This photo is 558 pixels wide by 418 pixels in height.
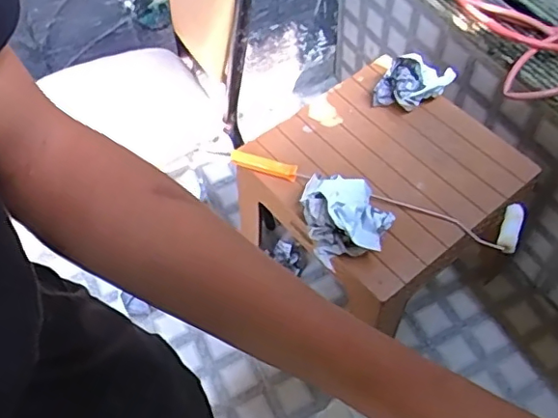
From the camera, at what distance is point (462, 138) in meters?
1.18

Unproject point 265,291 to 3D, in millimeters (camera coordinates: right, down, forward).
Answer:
(-7, 44, 309)

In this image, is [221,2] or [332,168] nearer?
[221,2]

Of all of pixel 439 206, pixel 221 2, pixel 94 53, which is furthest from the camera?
pixel 94 53

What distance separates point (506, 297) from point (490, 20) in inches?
27.14

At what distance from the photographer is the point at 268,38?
5.367 ft

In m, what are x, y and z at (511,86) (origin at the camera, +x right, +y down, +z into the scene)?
(0.465, -0.246, 1.129)

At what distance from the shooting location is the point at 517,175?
3.656ft

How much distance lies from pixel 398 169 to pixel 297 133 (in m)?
0.23

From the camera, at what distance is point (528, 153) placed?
1.20 meters

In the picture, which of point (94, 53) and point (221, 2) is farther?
point (94, 53)

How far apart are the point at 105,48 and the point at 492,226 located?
101.0 cm

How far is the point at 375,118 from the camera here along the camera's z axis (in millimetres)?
1242

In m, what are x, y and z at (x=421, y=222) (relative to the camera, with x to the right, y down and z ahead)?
(0.272, 0.025, 1.089)

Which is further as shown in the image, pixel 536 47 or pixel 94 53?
pixel 94 53

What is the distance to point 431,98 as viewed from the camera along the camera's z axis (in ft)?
3.96

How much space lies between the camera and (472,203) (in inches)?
43.59

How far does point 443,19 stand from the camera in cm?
126.5

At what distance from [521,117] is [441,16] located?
28.9 centimetres

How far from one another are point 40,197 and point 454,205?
3.019ft

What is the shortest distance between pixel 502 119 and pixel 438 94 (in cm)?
18.7

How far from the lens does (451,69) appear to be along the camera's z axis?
117.2 cm

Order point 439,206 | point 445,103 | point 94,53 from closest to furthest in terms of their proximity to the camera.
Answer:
point 439,206 → point 445,103 → point 94,53
